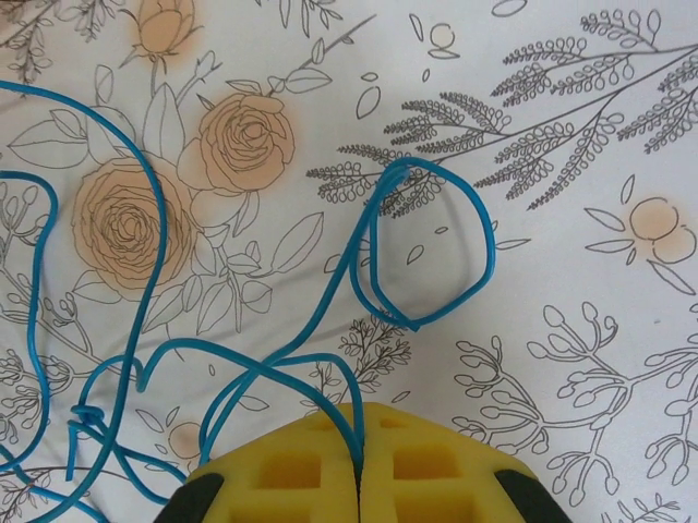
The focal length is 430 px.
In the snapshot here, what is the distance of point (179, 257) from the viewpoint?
120 mm

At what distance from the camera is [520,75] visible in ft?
0.33

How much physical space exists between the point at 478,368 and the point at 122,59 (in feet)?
0.42

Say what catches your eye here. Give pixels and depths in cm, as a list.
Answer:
- small knot [82, 416]: 12.7 cm

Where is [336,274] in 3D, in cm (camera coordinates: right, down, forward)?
(-0.4, 0.3, 11.4)

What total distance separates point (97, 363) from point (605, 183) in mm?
149

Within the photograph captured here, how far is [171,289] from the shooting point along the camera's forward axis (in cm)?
12.2

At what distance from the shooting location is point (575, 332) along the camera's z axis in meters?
0.11

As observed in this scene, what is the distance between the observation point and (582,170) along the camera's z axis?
10.2 centimetres

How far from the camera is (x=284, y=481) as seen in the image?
73 millimetres

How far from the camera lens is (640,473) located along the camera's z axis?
108 mm

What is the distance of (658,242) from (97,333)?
0.15 meters

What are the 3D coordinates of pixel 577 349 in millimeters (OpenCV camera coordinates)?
(57, 22, 107)

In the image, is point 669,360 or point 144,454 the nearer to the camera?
point 669,360

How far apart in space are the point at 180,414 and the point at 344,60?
11.0 cm

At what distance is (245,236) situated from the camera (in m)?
0.12

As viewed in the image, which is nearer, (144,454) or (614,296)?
(614,296)
